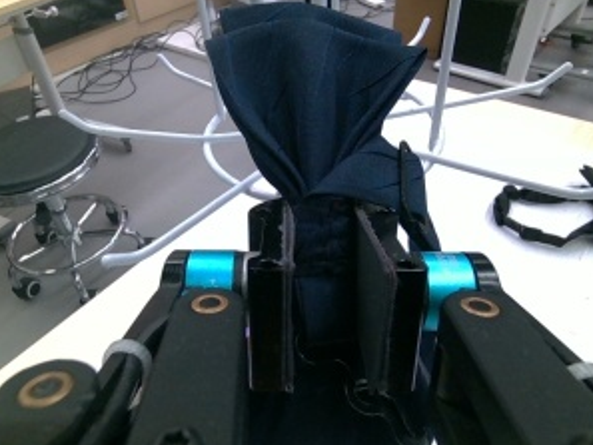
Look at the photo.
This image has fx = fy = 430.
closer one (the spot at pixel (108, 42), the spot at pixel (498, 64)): The spot at pixel (498, 64).
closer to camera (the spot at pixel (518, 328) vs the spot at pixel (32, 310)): The spot at pixel (518, 328).
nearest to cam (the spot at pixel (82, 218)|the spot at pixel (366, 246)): The spot at pixel (366, 246).
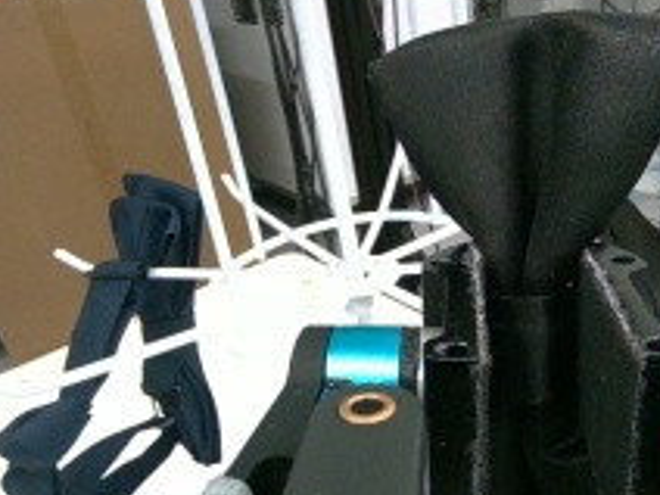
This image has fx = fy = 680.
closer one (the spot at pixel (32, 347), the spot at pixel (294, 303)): The spot at pixel (294, 303).
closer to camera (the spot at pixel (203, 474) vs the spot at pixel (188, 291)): The spot at pixel (188, 291).
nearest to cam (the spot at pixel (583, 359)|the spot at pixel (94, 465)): The spot at pixel (583, 359).
